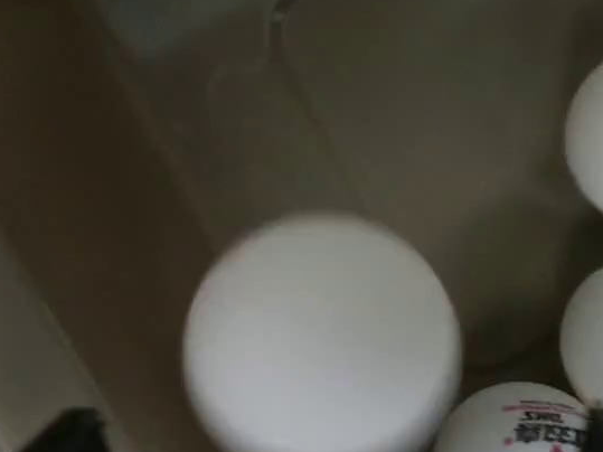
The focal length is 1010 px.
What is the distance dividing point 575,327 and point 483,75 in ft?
0.196

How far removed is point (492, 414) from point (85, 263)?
0.293 ft

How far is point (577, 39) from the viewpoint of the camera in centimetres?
22.5

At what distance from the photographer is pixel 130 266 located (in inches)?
6.78

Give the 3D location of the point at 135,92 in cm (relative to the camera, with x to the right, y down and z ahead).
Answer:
(-3.5, -2.9, 21.7)

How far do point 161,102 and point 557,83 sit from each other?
0.088m

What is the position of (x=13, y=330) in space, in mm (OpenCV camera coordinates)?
(-37, 13, 130)

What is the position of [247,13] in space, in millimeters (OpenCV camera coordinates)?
(-12, -46, 219)

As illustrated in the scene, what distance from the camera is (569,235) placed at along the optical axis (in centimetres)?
22.7

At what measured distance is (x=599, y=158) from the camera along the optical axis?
197mm

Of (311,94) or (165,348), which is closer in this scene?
(165,348)

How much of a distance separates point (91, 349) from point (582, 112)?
11.3cm

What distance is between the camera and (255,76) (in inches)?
8.65

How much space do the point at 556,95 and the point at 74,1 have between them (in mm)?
107

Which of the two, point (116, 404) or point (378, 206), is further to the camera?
point (378, 206)

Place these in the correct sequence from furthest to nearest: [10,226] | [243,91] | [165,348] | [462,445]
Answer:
[243,91]
[462,445]
[165,348]
[10,226]

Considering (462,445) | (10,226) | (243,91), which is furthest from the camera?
(243,91)

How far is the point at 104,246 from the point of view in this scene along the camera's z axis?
0.165 meters

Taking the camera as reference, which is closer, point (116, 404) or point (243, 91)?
point (116, 404)

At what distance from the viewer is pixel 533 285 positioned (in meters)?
0.227

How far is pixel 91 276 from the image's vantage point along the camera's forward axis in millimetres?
152

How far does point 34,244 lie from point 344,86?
0.100 metres

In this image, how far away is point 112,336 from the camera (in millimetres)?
147
